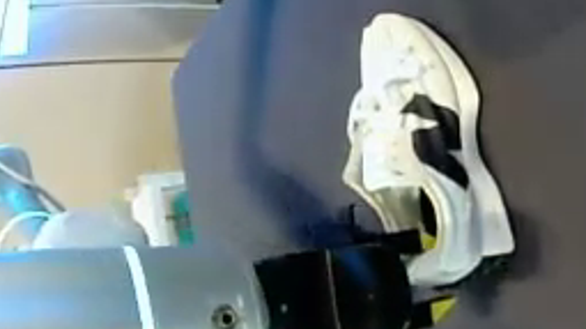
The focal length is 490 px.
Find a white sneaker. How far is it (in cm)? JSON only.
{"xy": [417, 169], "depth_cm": 41.9}
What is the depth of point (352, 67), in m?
0.626
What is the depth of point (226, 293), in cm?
27.2
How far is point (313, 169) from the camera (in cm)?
72.6
